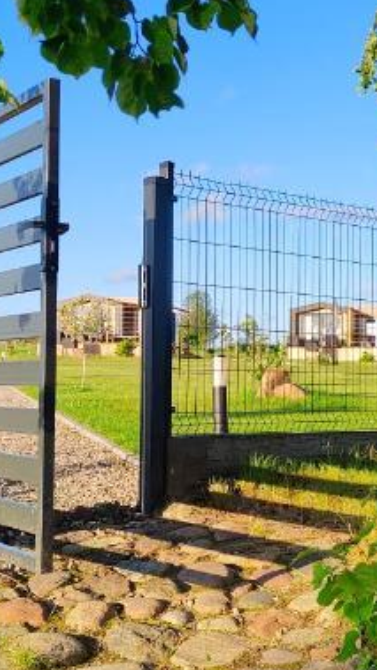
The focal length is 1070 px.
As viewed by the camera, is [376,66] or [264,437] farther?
[376,66]

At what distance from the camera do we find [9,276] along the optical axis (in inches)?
218

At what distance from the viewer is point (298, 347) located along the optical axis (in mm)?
8336

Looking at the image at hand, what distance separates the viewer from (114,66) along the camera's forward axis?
9.95ft

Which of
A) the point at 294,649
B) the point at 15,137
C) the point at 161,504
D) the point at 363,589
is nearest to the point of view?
the point at 363,589

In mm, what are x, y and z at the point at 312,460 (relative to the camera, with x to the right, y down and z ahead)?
(945, 960, 8162)

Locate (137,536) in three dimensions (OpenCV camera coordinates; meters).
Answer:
(-0.30, 1.18, 6.26)

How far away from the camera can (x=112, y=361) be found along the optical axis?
1678 centimetres

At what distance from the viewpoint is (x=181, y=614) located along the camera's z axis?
5.01 metres

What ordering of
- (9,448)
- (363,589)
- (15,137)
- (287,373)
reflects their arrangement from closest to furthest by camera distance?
(363,589)
(15,137)
(287,373)
(9,448)

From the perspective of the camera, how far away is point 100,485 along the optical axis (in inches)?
314

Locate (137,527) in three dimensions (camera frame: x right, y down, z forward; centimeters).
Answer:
(-31, 118, 649)

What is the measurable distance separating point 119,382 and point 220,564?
16181 millimetres

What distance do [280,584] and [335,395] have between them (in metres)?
3.51

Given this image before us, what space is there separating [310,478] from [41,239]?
3222 mm

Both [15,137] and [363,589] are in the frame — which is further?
[15,137]

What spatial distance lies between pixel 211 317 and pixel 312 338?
4.08 feet

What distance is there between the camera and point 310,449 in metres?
8.19

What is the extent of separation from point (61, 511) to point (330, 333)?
9.74 ft

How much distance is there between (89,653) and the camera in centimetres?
458

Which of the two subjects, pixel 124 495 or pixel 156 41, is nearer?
pixel 156 41

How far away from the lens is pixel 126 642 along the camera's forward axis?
4637 mm

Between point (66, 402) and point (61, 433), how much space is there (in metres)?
4.93
